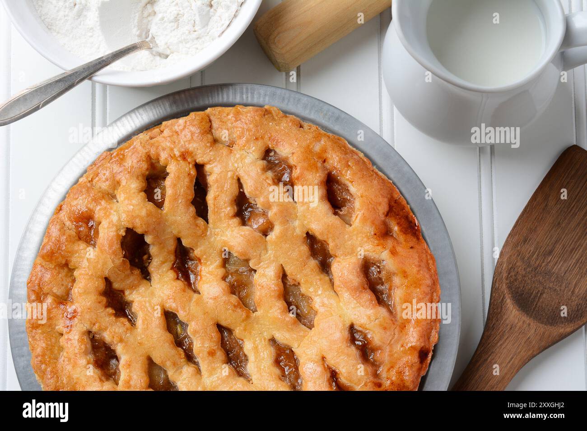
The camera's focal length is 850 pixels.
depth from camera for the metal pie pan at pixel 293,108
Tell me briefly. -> Roughly 509 millimeters.
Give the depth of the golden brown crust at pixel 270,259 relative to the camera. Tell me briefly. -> Close to 461 millimeters.
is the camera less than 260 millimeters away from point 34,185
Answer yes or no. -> No.
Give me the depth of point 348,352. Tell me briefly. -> Looks like 449 millimeters.
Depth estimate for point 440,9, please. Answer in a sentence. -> Its depth is about 477 millimeters.
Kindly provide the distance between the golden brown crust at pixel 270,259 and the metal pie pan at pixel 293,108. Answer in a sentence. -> The distance is about 101 millimeters.
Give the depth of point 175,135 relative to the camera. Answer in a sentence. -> I'd estimate 469 millimeters.
